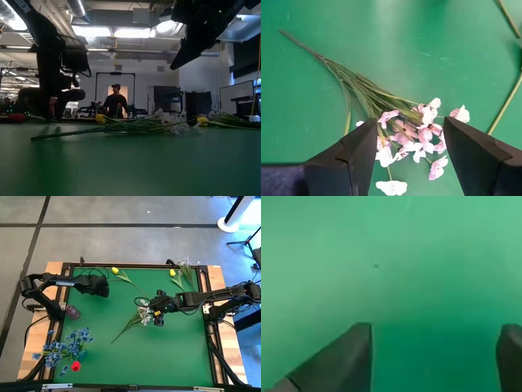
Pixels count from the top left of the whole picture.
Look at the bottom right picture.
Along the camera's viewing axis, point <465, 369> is 0.12 meters out.
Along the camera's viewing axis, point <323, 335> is 0.12 meters out.
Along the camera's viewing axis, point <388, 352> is 0.12 meters out.
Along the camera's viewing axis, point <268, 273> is 0.12 meters out.
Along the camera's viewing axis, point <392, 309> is 0.12 meters out.
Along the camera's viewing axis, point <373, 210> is 0.12 meters out.
